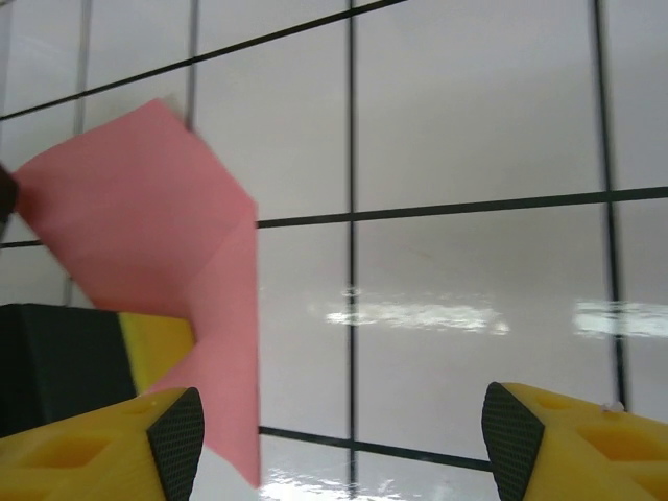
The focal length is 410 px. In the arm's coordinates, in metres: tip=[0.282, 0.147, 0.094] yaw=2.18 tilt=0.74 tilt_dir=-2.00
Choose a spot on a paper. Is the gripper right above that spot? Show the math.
Paper: pixel (157, 230)
Going straight down, the gripper lands at: (428, 366)
Error right in the image ≈ -0.152 m
Error up in the image ≈ 0.073 m
Image right, in the arm's axes = (cos(yaw), sin(yaw)) = (cos(2.18), sin(2.18)) = (-0.572, 0.820)
Image up, in the arm's axes = (-sin(yaw), cos(yaw)) = (-0.820, -0.572)
Move = error right * image right + error up * image up = -0.152 * (-0.572, 0.820) + 0.073 * (-0.820, -0.572) = (0.027, -0.166) m
Target = tip + move = (0.282, 0.147) + (0.027, -0.166) = (0.309, -0.019) m
Distance to move = sqrt(0.027^2 + (-0.166)^2) = 0.168 m
Lined up (within 0.02 m)? 0.168 >= 0.02, so no
